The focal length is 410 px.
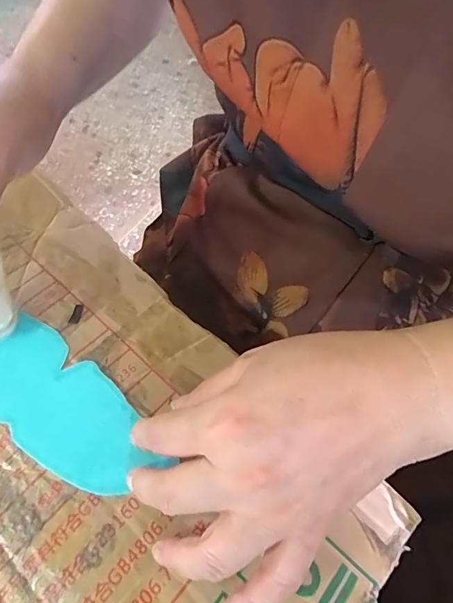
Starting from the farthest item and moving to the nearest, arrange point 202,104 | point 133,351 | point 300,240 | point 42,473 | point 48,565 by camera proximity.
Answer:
point 202,104
point 300,240
point 133,351
point 42,473
point 48,565

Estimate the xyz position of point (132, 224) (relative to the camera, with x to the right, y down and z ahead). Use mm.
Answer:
(-286, -234, 1243)

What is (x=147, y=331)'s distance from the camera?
28.8 cm

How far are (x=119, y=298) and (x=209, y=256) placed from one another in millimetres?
104

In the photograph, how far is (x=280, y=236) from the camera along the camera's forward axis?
0.32 meters

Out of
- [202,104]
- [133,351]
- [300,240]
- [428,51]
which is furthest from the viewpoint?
[202,104]

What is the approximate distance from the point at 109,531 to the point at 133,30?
0.33 metres

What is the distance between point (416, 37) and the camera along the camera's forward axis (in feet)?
0.53

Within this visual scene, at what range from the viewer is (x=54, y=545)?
0.22 meters

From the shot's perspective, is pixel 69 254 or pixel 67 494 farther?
pixel 69 254

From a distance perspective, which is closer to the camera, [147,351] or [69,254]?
[147,351]

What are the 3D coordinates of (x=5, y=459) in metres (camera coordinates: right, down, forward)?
(-0.131, 0.094, 0.237)

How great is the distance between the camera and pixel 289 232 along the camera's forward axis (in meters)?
0.32

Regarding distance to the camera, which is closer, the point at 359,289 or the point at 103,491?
the point at 103,491

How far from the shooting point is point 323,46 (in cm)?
17.1

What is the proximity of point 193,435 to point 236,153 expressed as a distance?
0.26 m

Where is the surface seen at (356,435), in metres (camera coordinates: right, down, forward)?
(0.053, 0.054, 0.171)

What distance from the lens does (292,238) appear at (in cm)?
31.5

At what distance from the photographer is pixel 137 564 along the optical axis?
21.4 centimetres

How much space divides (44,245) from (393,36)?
266 mm

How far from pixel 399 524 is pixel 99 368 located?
0.660ft

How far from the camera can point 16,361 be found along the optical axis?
26.5cm

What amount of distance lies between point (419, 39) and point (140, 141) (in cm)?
133.2
